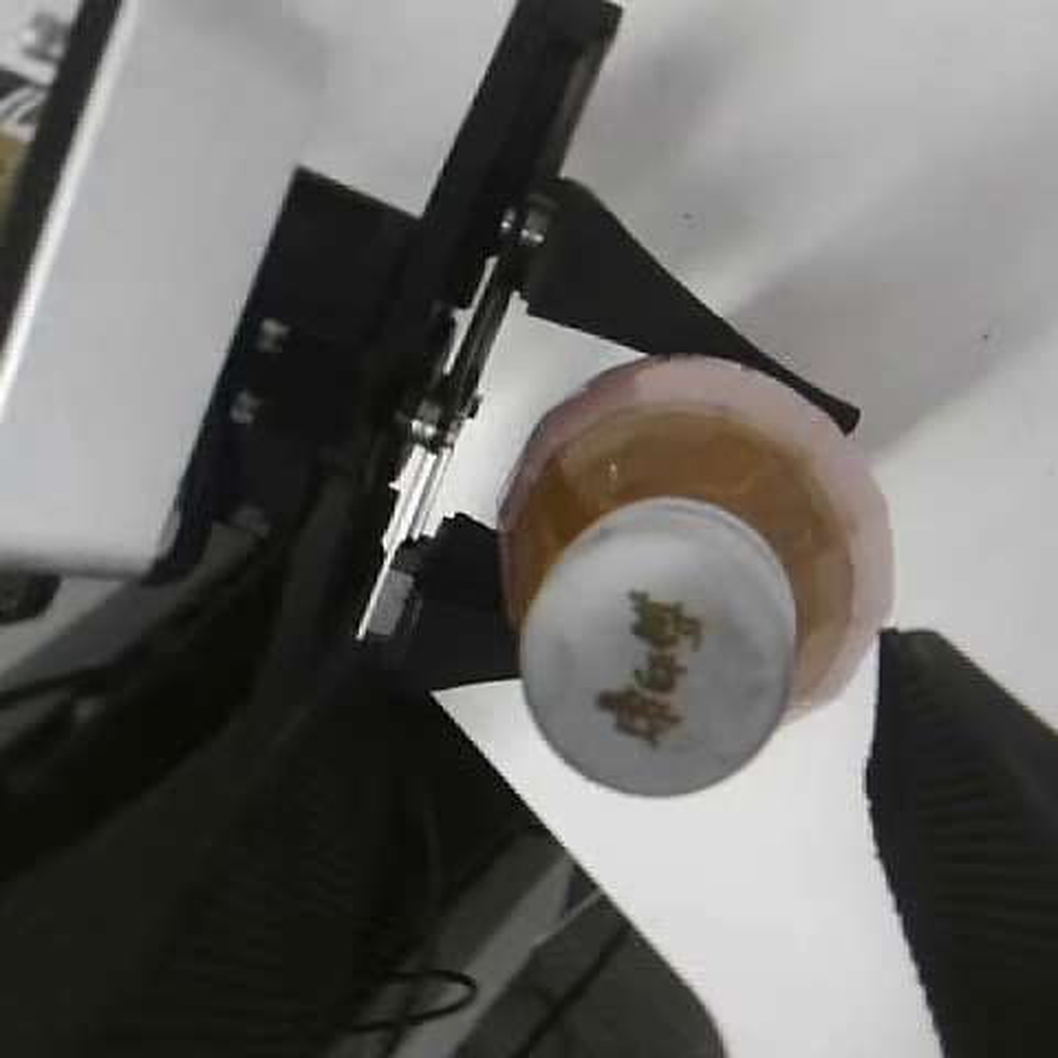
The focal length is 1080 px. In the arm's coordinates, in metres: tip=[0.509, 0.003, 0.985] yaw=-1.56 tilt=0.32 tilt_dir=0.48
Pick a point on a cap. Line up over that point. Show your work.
Cap: at (657, 649)
Spot straight below the gripper: (629, 715)
Offset right in the picture ≈ 0.004 m
Offset up in the picture ≈ 0.011 m
Picture right, in the arm's axes = (cos(yaw), sin(yaw)) = (cos(-1.56), sin(-1.56)) = (0.011, -1.000)
Picture up, in the arm's axes = (-sin(yaw), cos(yaw)) = (1.000, 0.011)
Move = offset right × picture right + offset up × picture up = 0.004 × (0.011, -1.000) + 0.011 × (1.000, 0.011) = (0.011, -0.004) m
New position = tip + move = (0.509, 0.003) + (0.011, -0.004) = (0.520, -0.001) m
Distance to move = √(0.011² + (-0.004)²) = 0.012 m
Lined up to begin with (within 0.02 m)? 0.012 < 0.02, so yes
